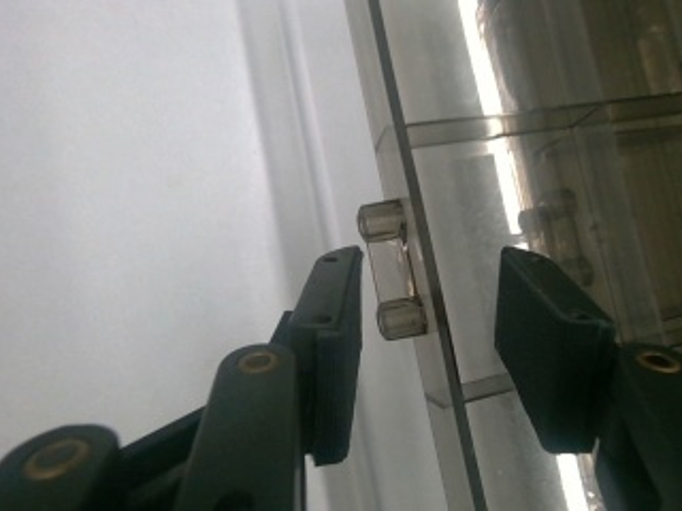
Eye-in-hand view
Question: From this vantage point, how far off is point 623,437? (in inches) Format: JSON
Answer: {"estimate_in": 2.6}

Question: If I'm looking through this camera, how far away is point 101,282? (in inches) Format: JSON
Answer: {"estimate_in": 5.8}

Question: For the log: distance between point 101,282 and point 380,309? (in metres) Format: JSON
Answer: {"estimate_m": 0.097}

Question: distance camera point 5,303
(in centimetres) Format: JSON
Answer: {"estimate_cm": 14.2}

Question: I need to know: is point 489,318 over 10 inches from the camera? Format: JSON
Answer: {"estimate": false}

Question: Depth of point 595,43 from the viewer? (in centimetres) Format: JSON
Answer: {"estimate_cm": 13.9}

